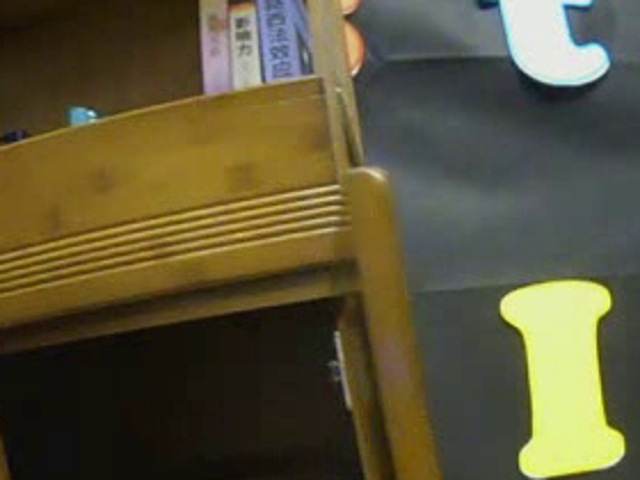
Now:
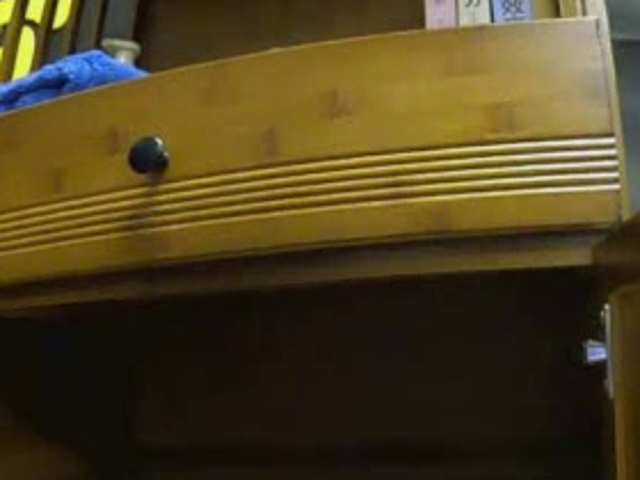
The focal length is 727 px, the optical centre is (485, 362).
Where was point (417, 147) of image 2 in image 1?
[174, 211]
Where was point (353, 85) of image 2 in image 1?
[118, 161]
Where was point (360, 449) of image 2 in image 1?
[190, 470]
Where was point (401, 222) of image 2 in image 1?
[164, 279]
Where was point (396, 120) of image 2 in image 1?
[156, 188]
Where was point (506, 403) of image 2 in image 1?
[314, 415]
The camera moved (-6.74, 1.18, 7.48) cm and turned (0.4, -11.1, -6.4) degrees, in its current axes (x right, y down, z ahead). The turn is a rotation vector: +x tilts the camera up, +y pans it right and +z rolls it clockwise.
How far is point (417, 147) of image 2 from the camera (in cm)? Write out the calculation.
Same point in image 1: (174, 211)
Lens distortion: too large to triangulate
Depth ≈ 41.2 cm
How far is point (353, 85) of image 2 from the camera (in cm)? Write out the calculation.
Same point in image 1: (118, 161)
Lens distortion: too large to triangulate
Depth ≈ 41.6 cm
